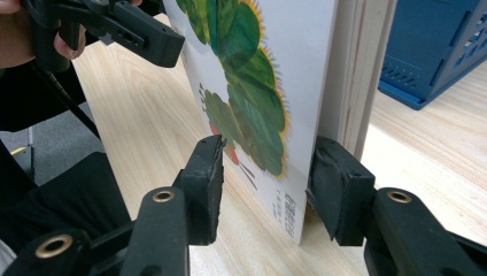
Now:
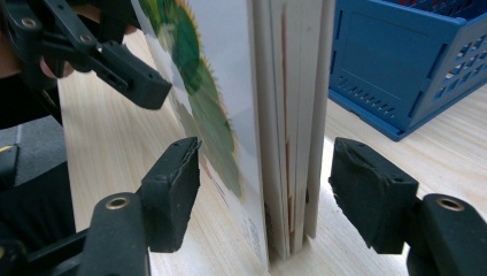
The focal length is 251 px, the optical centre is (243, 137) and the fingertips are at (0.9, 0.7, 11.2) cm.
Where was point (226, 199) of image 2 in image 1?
[256, 181]
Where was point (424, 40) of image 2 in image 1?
[447, 10]
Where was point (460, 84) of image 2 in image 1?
[478, 50]
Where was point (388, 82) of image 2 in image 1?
[409, 53]
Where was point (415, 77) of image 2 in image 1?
[436, 47]
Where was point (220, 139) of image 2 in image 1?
[265, 122]
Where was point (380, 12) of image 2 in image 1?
out of view
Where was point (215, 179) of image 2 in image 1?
[244, 164]
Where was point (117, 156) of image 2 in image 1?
[151, 144]
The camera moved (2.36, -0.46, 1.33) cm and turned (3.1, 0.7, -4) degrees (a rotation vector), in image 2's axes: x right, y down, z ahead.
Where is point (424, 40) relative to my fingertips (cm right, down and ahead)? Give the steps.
Same point in image 1: (447, 10)
Lens distortion: small
With the camera's turn undone = (447, 10) rotated by (-3.1, -0.7, 4) degrees = (445, 42)
Parallax in x = 445 − 424 = 21 px
Pixels from centre = 445 − 243 = 202 px
Depth = (focal length × move right − pixels from centre × move ahead) ÷ parallax = (251 × 2.36 − 202 × 1.33) ÷ 21 = (592.36 − 268.66) ÷ 21 = 323.7 ÷ 21 = 15.4 cm
Right of the camera ≈ 11.3 cm
Down from the camera ≈ -6.0 cm
Offset = (right, down, depth) − fingertips = (11.3, -6.0, 15.4) − (0.9, 0.7, 11.2) = (10.4, -6.7, 4.2) cm
Would closing now pinch that exact spot? no
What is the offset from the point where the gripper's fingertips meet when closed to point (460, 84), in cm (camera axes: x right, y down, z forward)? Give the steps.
Same point in image 1: (478, 50)
Lens distortion: small
With the camera's turn undone = (478, 50) rotated by (-3.1, -0.7, 4) degrees = (474, 82)
Parallax in x = 474 − 460 = 14 px
Pixels from centre = 474 − 243 = 231 px
Depth = (focal length × move right − pixels from centre × move ahead) ÷ parallax = (251 × 2.36 − 231 × 1.33) ÷ 14 = (592.36 − 307.23) ÷ 14 = 285.13 ÷ 14 = 20.4 cm
Right of the camera ≈ 17.9 cm
Down from the camera ≈ -4.4 cm
Offset = (right, down, depth) − fingertips = (17.9, -4.4, 20.4) − (0.9, 0.7, 11.2) = (17.0, -5.1, 9.2) cm
Would closing now pinch that exact spot? no
